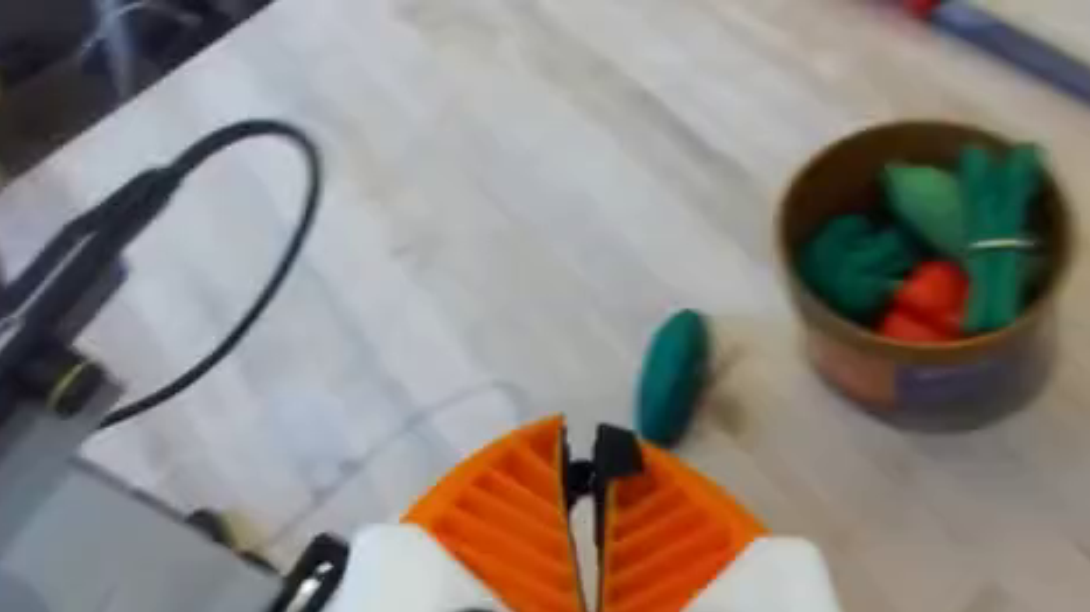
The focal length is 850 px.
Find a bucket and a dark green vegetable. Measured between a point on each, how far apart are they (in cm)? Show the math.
Bucket: at (918, 384), depth ≈ 42.2 cm
Dark green vegetable: at (673, 372), depth ≈ 48.9 cm
Offset across the image ≈ 11.4 cm
Depth offset = 48.9 - 42.2 = 6.7 cm
Distance = √(offset across the image² + depth offset²) = √(11.4² + 6.7²) = 13.2 cm
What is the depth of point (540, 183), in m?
0.62
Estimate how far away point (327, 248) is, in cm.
64.1
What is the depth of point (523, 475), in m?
0.19
